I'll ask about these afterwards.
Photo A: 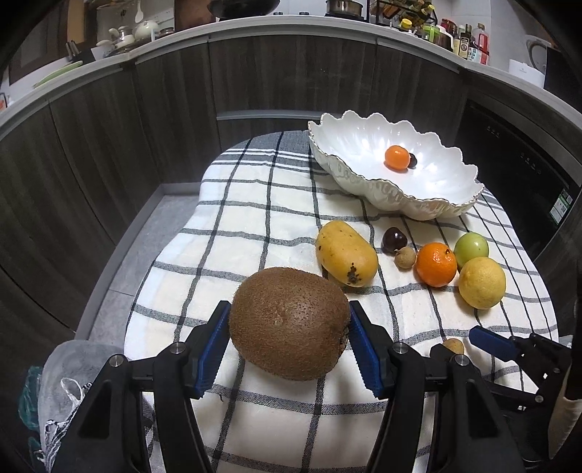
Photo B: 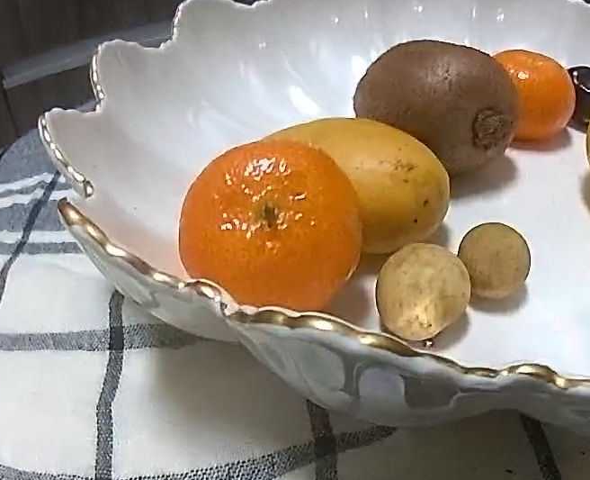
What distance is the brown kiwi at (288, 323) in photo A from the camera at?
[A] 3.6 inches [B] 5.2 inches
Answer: [A]
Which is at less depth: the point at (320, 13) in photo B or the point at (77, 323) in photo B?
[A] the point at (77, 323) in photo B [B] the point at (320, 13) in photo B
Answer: [A]
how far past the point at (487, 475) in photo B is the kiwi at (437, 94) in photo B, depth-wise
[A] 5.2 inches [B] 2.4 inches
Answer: [B]
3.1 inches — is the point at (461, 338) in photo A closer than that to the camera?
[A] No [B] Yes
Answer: [A]
